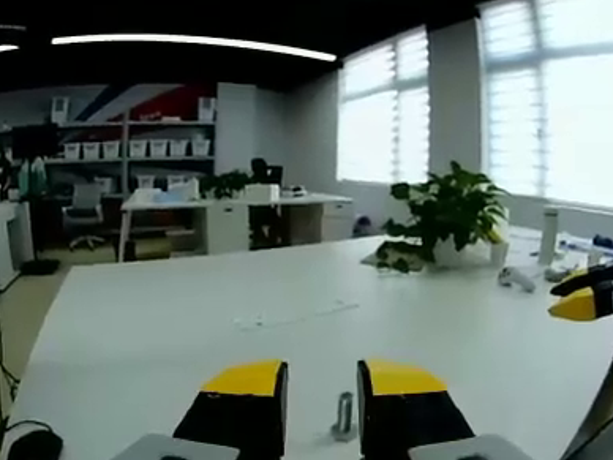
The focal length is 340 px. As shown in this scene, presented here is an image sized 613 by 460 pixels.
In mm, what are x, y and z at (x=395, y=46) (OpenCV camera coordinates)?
(1096, -2267, 3592)

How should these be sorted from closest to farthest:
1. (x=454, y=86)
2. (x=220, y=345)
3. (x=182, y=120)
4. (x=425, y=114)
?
(x=220, y=345)
(x=454, y=86)
(x=425, y=114)
(x=182, y=120)

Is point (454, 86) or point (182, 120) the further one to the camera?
point (182, 120)

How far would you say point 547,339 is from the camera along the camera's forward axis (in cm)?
53.9

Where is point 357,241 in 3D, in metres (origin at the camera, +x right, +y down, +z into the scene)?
(0.237, 0.052, 1.534)

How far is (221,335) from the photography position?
63.2 centimetres

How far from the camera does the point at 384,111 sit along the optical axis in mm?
3919

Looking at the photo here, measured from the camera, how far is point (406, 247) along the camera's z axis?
104.1cm

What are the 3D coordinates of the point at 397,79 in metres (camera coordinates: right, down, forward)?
(1.097, -1.818, 3.662)

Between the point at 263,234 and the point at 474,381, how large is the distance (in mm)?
4093

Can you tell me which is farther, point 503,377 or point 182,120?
point 182,120

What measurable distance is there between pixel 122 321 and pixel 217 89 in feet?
19.37

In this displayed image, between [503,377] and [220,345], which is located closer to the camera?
[503,377]

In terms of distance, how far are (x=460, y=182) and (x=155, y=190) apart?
10.777 feet

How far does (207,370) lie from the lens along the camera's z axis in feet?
1.66

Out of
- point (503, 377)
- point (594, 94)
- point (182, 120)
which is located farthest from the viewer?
point (182, 120)

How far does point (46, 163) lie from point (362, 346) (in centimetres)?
601.3

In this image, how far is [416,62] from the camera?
3.34 metres

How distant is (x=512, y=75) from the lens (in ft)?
7.15

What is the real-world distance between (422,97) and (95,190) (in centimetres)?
502.8

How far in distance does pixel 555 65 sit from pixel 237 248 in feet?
11.02

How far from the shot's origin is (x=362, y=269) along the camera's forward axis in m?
1.10

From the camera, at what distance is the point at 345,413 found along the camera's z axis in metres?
0.36
